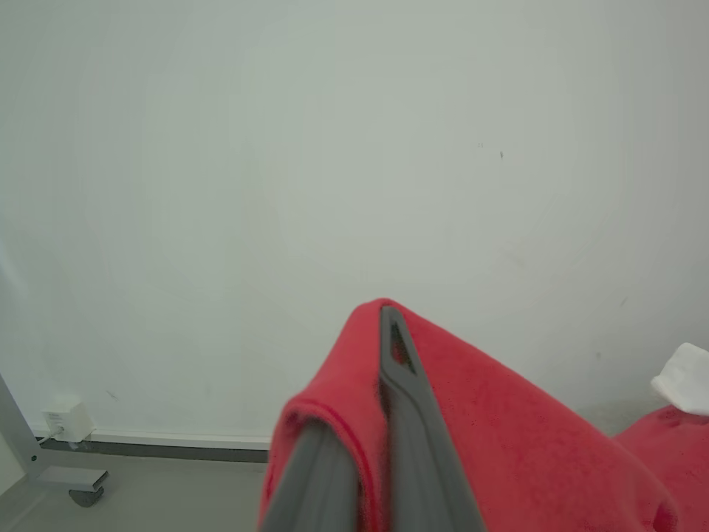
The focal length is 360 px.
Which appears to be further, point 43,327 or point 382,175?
point 43,327

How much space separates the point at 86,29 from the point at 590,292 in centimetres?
90.8

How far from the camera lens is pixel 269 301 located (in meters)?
0.67

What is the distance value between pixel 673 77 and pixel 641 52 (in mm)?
53

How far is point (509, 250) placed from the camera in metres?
0.55

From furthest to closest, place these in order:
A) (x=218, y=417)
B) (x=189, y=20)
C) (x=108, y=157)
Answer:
1. (x=218, y=417)
2. (x=108, y=157)
3. (x=189, y=20)

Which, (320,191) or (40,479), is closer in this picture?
(320,191)

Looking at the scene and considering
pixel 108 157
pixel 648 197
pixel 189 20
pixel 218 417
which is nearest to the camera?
pixel 648 197

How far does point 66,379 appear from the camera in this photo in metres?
0.87

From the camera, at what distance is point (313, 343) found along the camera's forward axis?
0.68 m

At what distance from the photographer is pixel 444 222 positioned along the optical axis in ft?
1.83

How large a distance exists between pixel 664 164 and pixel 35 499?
1.37 m

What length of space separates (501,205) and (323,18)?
364 mm

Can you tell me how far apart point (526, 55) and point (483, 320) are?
0.39m

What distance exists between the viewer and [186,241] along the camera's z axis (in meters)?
0.68

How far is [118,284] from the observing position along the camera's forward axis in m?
0.74

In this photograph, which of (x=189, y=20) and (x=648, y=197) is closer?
(x=648, y=197)

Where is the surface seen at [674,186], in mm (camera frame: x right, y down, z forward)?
(447, -113, 465)

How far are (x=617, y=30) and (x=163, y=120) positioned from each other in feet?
2.20

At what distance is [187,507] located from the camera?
0.71 metres

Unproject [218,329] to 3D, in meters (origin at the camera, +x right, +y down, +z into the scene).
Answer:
(-0.268, 0.125, 0.719)

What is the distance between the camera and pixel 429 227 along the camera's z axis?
1.860 feet

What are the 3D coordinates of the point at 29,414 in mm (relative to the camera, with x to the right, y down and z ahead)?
(-848, 386, 928)
